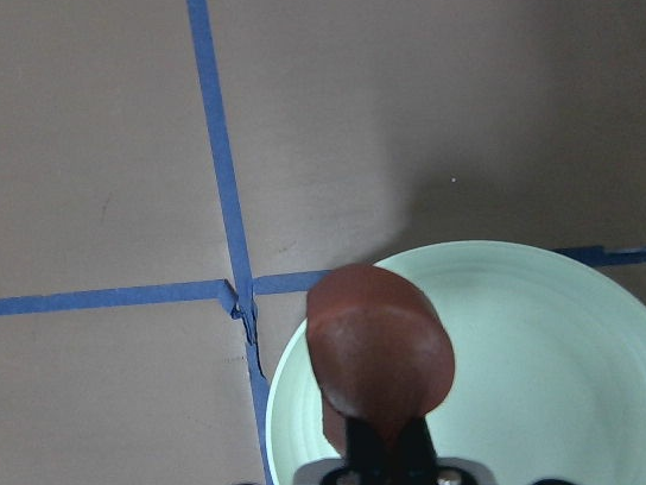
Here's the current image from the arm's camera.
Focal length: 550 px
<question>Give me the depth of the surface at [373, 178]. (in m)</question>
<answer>Approximately 0.267 metres.</answer>
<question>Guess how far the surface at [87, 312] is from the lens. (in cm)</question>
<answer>It's roughly 31.2 centimetres from the lens.</answer>
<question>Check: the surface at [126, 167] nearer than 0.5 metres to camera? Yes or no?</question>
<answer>yes</answer>
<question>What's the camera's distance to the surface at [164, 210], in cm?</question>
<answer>Around 29.2 centimetres.</answer>
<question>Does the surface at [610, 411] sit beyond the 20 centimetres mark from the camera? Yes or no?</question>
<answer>yes</answer>
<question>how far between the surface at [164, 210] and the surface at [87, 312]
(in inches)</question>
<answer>Around 3.0 inches, point to point.</answer>
